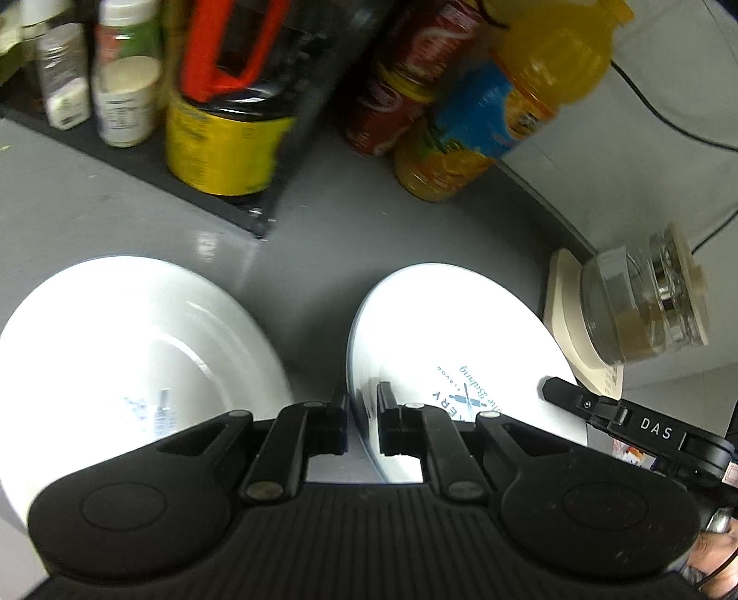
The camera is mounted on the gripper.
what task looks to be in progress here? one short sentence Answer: The gripper seems to be picking up or moving a white plate.
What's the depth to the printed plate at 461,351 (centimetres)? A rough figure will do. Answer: Approx. 20cm
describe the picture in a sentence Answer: A black gripper holds a white plate with printed lettering above a grey counter, with another white dish on the left and bottles, jars and a black rack behind.
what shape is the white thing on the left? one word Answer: Round
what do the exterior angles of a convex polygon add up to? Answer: 360 degrees
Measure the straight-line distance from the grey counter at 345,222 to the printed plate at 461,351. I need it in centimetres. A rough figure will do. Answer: Approx. 16cm
